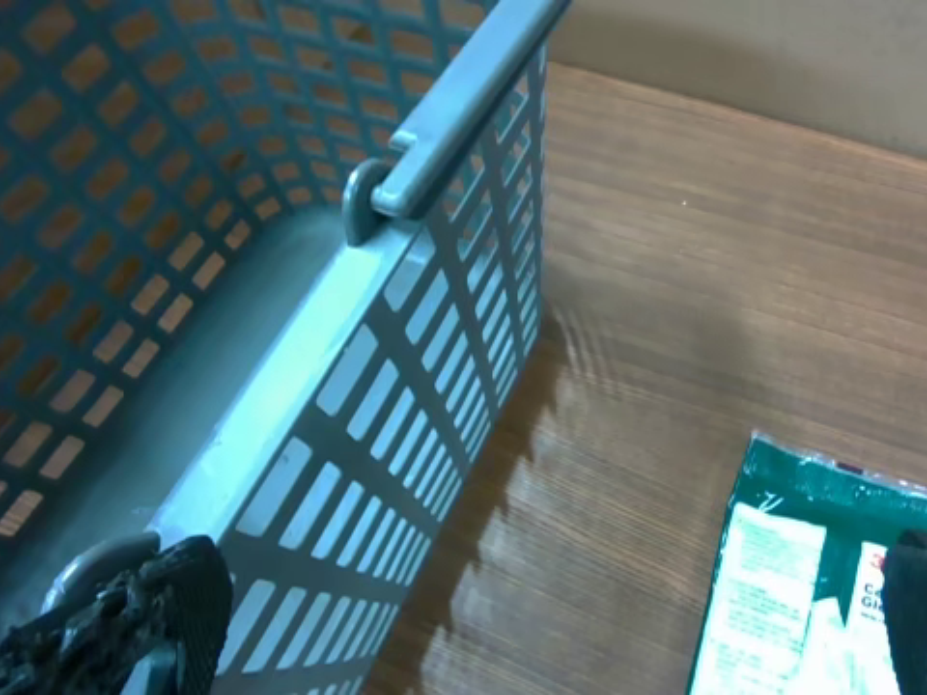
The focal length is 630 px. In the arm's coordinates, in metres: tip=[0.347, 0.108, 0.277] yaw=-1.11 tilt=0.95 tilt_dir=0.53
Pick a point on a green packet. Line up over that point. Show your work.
Green packet: pixel (819, 514)
Going straight down, the gripper lands at: (605, 654)
Gap right in the image: about 0.125 m
Gap up in the image: about 0.073 m
Image right, in the arm's axes = (cos(yaw), sin(yaw)) = (cos(-1.11), sin(-1.11)) = (0.445, -0.896)
Image up, in the arm's axes = (-sin(yaw), cos(yaw)) = (0.896, 0.445)
Move = gap right * image right + gap up * image up = 0.125 * (0.445, -0.896) + 0.073 * (0.896, 0.445) = (0.121, -0.080) m
Target = tip + move = (0.347, 0.108) + (0.121, -0.080) = (0.468, 0.028) m
Length of the move = sqrt(0.121^2 + (-0.080)^2) = 0.145 m
Lined up before the move (within 0.02 m)? 0.145 >= 0.02, so no
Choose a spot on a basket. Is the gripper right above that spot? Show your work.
Basket: pixel (240, 186)
Going straight down, the gripper lands at: (605, 654)
Gap right in the image: about -0.246 m
Gap up in the image: about 0.294 m
Image right, in the arm's axes = (cos(yaw), sin(yaw)) = (cos(-1.11), sin(-1.11)) = (0.445, -0.896)
Image up, in the arm's axes = (-sin(yaw), cos(yaw)) = (0.896, 0.445)
Move = gap right * image right + gap up * image up = -0.246 * (0.445, -0.896) + 0.294 * (0.896, 0.445) = (0.154, 0.351) m
Target = tip + move = (0.347, 0.108) + (0.154, 0.351) = (0.501, 0.459) m
Length of the move = sqrt(0.154^2 + 0.351^2) = 0.383 m
Lined up (within 0.02 m)? 0.383 >= 0.02, so no
